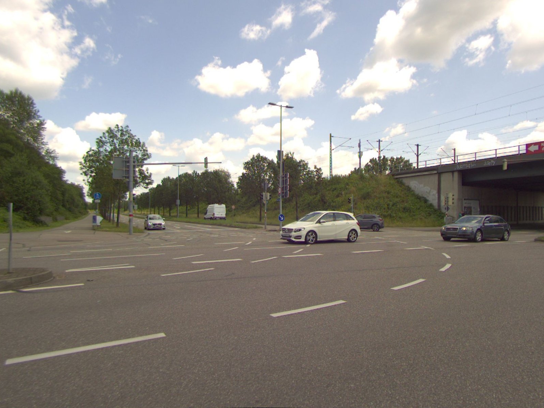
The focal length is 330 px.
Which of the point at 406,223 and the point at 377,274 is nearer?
the point at 377,274

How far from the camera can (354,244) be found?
14803mm

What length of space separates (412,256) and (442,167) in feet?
114

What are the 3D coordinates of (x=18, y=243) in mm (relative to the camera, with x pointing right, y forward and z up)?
(-12194, 15817, -1839)

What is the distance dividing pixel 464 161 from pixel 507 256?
101 feet

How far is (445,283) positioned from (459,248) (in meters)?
7.68

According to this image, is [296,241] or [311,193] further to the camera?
[311,193]

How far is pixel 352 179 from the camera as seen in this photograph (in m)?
51.8

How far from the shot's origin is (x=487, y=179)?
1569 inches

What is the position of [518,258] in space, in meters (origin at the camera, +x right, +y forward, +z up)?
(7.81, 10.80, -1.66)

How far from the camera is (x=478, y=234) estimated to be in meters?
18.0

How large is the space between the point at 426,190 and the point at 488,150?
30.2 feet

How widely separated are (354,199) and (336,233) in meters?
29.8

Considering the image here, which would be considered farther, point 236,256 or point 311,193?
point 311,193

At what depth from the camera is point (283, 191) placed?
2813 centimetres

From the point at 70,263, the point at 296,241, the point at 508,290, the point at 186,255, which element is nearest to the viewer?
the point at 508,290

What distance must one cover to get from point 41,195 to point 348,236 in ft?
106

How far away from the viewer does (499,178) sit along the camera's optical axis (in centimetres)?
3995

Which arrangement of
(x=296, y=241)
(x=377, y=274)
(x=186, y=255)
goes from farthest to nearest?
1. (x=296, y=241)
2. (x=186, y=255)
3. (x=377, y=274)

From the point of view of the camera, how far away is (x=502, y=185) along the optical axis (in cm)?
4699

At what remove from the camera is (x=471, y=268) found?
8704mm

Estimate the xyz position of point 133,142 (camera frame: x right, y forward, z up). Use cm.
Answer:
(-1462, 3496, 621)

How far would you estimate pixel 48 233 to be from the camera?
20738 mm
